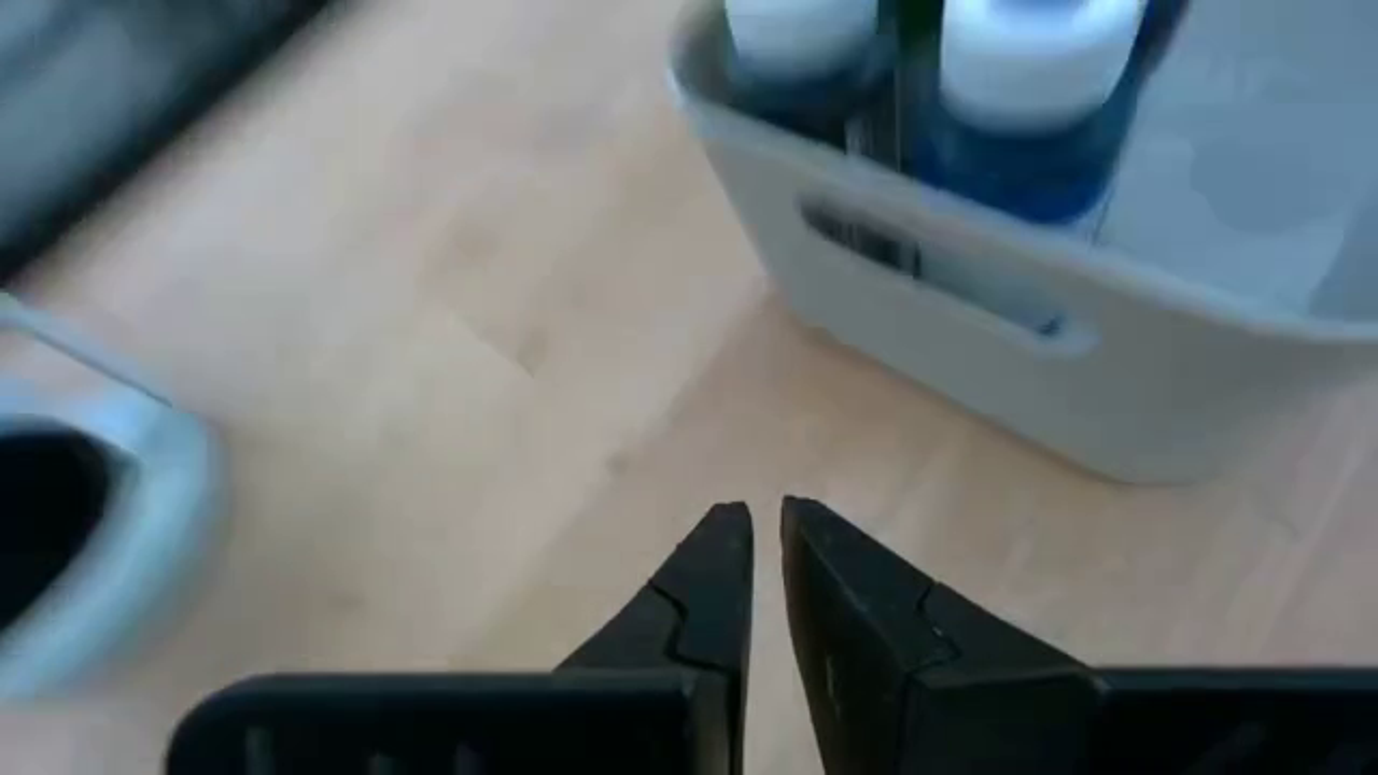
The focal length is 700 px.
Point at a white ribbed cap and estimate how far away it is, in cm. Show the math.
Location: (797, 35)
Edges: (733, 38), (868, 38)
Size in the image = 868 − 733 = 135 px
Real size ≈ 2.6 cm
Distance = focal length × real size ÷ size in the image = 700 × 2.6 ÷ 135 = 13.5 cm
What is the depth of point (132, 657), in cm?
21.2
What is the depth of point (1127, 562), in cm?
15.4
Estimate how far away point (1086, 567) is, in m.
0.156
